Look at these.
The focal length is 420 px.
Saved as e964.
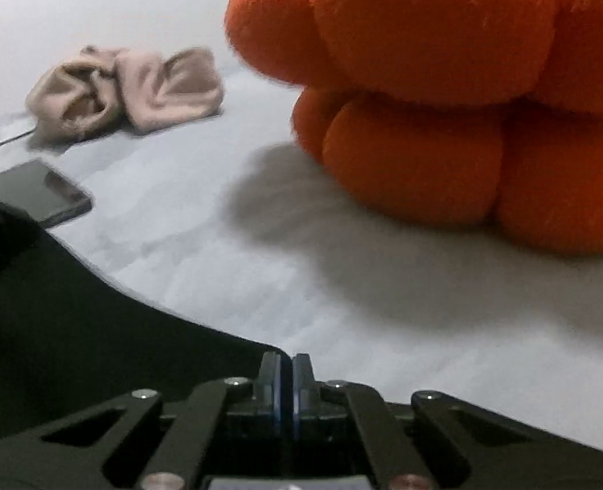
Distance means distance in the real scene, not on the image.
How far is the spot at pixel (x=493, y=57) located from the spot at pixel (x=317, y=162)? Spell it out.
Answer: Twenty-three centimetres.
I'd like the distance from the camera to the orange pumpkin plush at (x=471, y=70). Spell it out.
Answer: Seventeen centimetres.
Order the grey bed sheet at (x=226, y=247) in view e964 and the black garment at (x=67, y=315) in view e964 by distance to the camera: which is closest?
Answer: The black garment.
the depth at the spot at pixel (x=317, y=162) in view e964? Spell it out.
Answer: Thirty-eight centimetres.
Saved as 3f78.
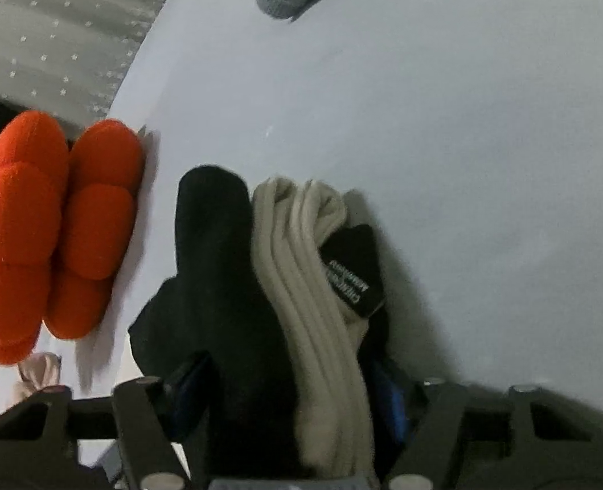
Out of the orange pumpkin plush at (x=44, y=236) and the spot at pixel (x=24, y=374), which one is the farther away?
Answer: The spot at pixel (x=24, y=374).
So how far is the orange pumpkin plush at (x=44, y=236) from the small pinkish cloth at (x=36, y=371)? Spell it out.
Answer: Fifty-four centimetres.
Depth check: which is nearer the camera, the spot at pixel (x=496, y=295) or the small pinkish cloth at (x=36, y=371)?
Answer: The spot at pixel (x=496, y=295).
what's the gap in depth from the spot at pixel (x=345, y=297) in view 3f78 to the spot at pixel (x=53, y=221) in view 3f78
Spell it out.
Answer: Thirty-one centimetres.
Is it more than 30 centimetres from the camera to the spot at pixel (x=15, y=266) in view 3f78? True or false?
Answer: True.
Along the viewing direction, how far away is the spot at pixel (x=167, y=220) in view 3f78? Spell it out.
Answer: Forty centimetres.
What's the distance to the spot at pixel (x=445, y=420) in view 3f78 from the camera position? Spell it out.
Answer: Eight centimetres.
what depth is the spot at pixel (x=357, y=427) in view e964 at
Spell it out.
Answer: Eight centimetres.
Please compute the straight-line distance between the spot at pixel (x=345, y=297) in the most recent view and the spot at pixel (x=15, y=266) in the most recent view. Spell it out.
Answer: Forty-four centimetres.
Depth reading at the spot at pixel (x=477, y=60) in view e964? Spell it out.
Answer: Sixteen centimetres.
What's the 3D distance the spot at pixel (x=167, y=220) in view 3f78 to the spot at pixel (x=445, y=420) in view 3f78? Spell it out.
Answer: Thirty-six centimetres.
